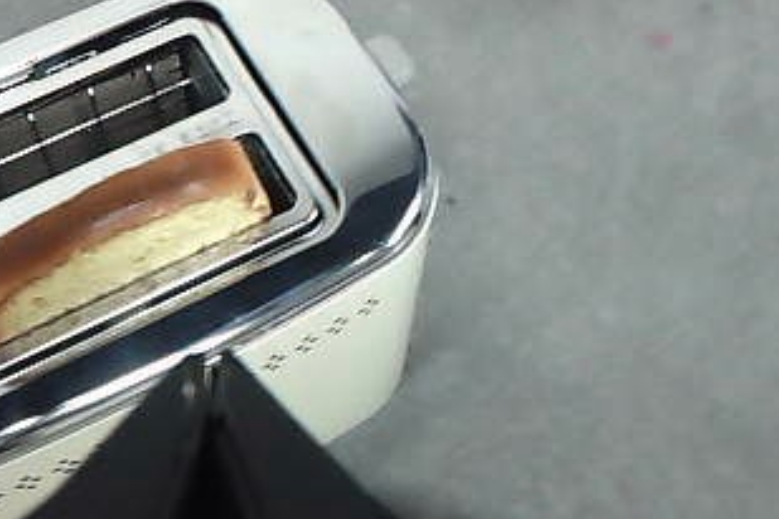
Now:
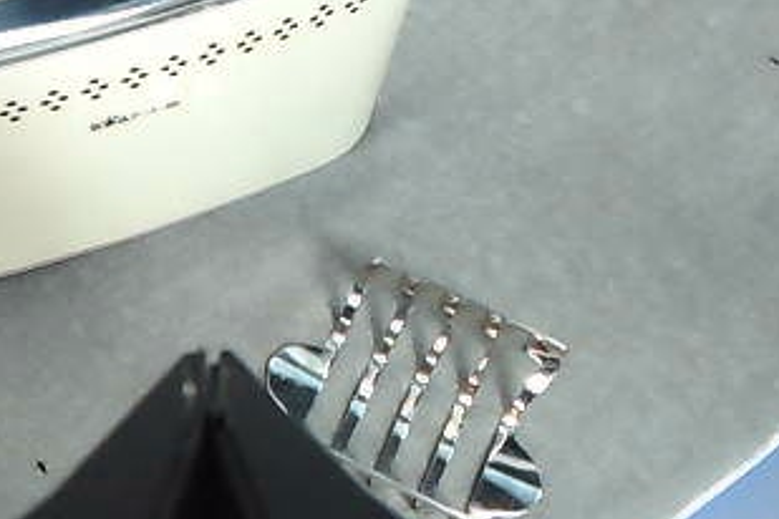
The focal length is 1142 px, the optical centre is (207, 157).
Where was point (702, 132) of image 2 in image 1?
[730, 325]
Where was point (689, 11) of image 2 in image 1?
[698, 202]
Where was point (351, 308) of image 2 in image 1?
out of view
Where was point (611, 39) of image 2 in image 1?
[626, 241]
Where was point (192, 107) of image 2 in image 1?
hidden
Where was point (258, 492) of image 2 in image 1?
on the gripper
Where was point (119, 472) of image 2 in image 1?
on the gripper
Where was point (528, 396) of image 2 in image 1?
out of view
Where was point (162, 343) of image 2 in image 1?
out of view
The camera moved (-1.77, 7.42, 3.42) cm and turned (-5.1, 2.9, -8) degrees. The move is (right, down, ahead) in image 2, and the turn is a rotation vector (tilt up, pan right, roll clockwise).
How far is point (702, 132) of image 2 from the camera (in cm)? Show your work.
Match in image 1: (730, 325)
Lens distortion: small
Corrected for the turn = (730, 325) rotated by (5.1, -2.9, 8) degrees = (636, 285)
Shift in y = 285 - 132 = 153 px
Pixels from centre = 285 - 157 = 128 px
Depth = (focal length * move down - pixels from centre * move ahead) / shift = (1142 * 7.42 - 128 * 3.42) / 153 = (8473.64 - 437.76) / 153 = 8035.88 / 153 = 52.5 cm
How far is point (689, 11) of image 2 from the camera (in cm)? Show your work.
Match in image 1: (698, 202)
Lens distortion: small
Corrected for the turn = (698, 202) rotated by (5.1, -2.9, 8) degrees = (626, 163)
Shift in y = 163 - 11 = 152 px
Pixels from centre = 163 - 157 = 6 px
Depth = (focal length * move down - pixels from centre * move ahead) / shift = (1142 * 7.42 - 6 * 3.42) / 152 = (8473.64 - 20.52) / 152 = 8453.12 / 152 = 55.6 cm
